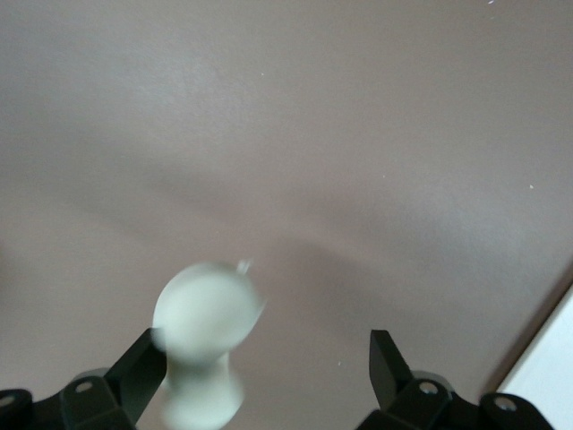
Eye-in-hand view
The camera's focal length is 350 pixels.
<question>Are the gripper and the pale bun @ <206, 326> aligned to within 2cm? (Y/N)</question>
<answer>N</answer>
